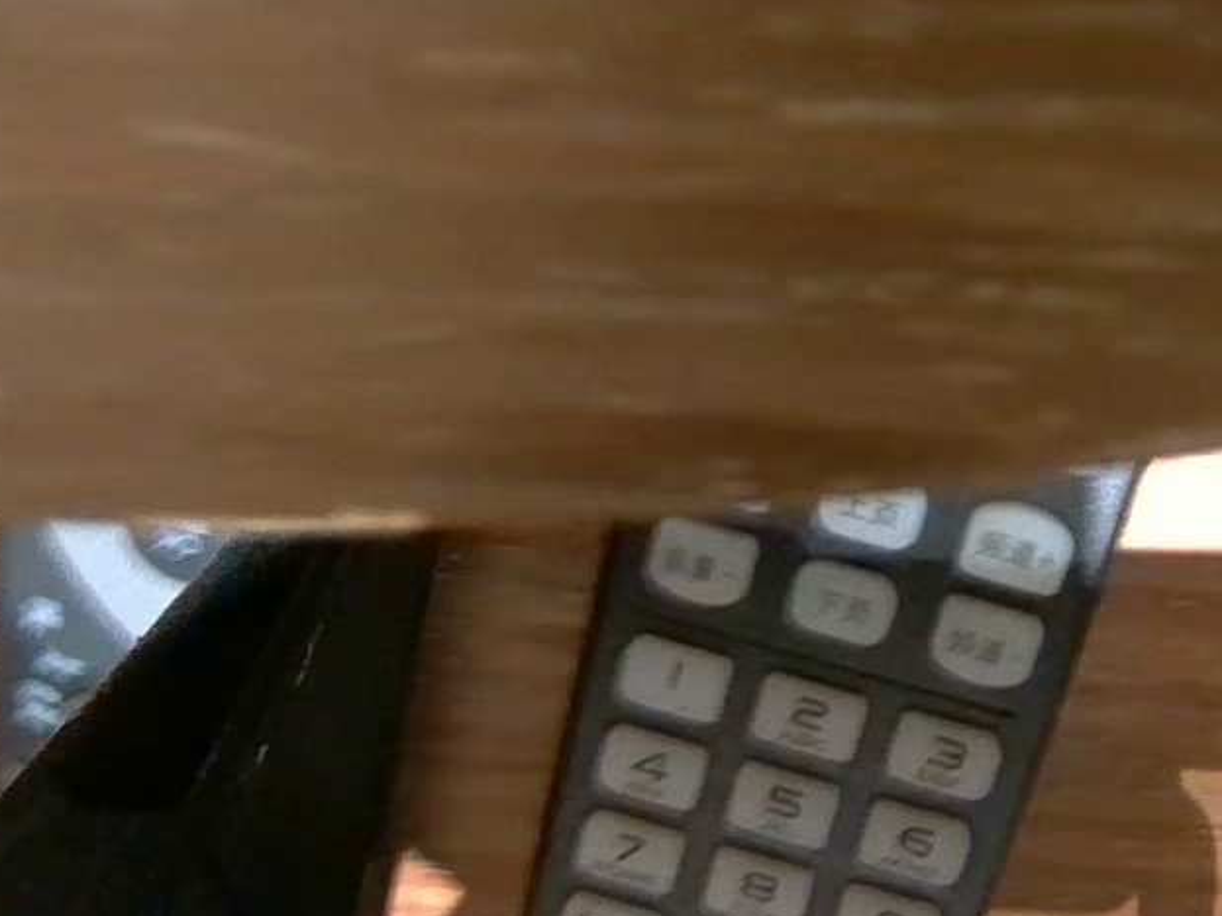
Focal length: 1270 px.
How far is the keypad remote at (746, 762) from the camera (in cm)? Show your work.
Real size: about 4.8 cm
Endpoints: (574, 709), (1006, 844)
Size in the image = sqrt((1006 - 574)^2 + (844 - 709)^2) = 453 px
Depth = focal length * real size / size in the image = 1270 * 4.8 / 453 = 13.5 cm
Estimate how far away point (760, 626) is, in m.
0.13
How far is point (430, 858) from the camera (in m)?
0.16
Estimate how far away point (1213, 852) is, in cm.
15.2
